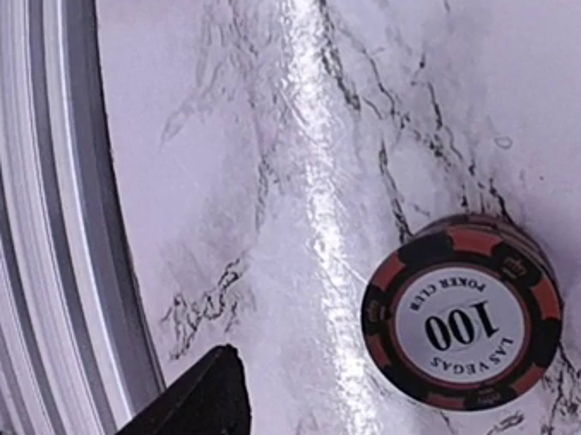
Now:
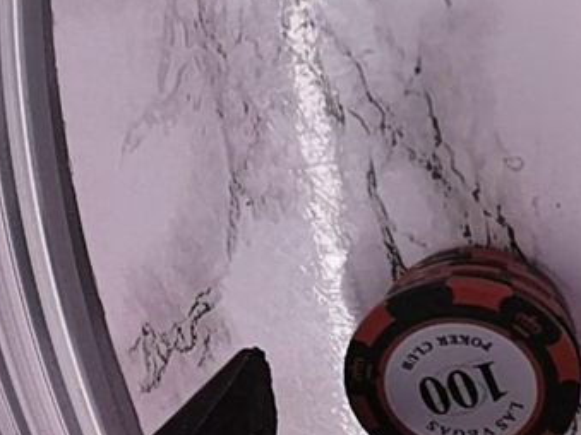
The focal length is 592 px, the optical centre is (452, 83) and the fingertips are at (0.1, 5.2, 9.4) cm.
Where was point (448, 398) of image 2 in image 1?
[449, 335]
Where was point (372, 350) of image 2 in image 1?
[385, 293]
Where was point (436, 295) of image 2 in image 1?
[439, 243]
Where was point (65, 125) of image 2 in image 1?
[108, 118]
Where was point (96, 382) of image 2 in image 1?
[128, 360]
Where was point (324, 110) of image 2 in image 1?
[343, 99]
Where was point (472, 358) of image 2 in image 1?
[469, 298]
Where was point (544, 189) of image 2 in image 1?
[529, 164]
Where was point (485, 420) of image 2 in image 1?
[481, 355]
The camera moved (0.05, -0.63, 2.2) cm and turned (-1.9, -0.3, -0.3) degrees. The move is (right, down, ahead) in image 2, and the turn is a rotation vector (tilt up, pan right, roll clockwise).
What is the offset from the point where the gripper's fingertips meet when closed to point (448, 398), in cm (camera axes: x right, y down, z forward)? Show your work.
Match in image 1: (449, 335)
Lens distortion: too large to triangulate
Depth ≈ 8.8 cm
Right of the camera ≈ -0.1 cm
Down from the camera ≈ 5.2 cm
From the fingertips = (right, down, depth) − fingertips = (-0.1, 5.2, 8.8) − (0.1, 5.2, 9.4) = (-0.2, 0.0, -0.6) cm
Between the fingers? yes
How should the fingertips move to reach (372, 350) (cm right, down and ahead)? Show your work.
Match in image 1: (385, 293)
Lens distortion: too large to triangulate
Depth ≈ 8.9 cm
Right of the camera ≈ -1.3 cm
Down from the camera ≈ 4.4 cm
From the fingertips = (right, down, depth) − fingertips = (-1.3, 4.4, 8.9) − (0.1, 5.2, 9.4) = (-1.4, -0.8, -0.5) cm
Between the fingers? yes
